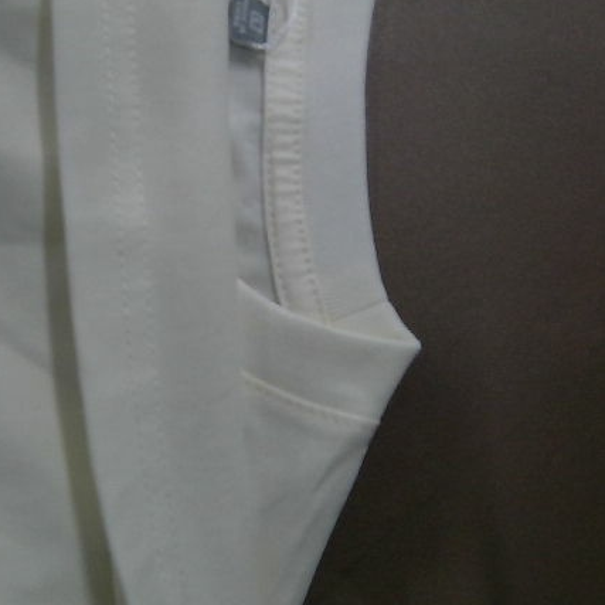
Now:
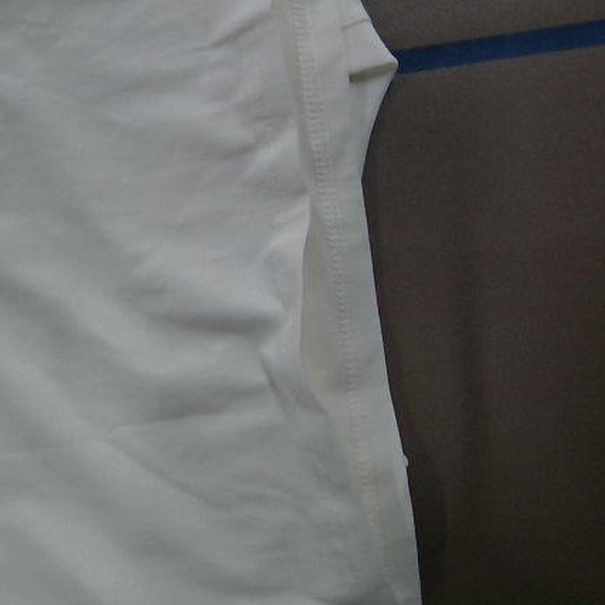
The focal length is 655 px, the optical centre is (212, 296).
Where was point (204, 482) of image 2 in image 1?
[78, 350]
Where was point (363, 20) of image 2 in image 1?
out of view
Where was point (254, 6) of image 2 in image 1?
out of view
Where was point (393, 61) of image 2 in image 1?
out of view
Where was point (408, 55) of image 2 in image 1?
out of view
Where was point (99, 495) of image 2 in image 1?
out of view
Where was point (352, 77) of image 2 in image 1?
out of view
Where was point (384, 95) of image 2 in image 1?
out of view
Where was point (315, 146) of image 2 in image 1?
out of view
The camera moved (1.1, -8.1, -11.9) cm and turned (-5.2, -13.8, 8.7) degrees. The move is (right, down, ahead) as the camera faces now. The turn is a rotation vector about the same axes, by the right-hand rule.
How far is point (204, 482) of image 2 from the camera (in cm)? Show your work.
In image 1: (78, 350)
Lens distortion: small
Without the rotation = (78, 350) rotated by (5.2, 13.8, -8.7) degrees = (242, 297)
Disparity in y = 297 - 482 = -185 px
Pixels from centre = 297 - 296 = 1 px
Depth = (focal length × move down - pixels from centre × move ahead) / disparity = (655 × (-8.1) - 1 × (-11.9)) / (-185) = (-5305.5 - (-11.9)) / (-185) = -5293.6 / (-185) = 28.6 cm
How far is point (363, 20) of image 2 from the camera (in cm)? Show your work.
In image 1: out of view, so can't triangulate
Depth by eye ≈ 27.1 cm
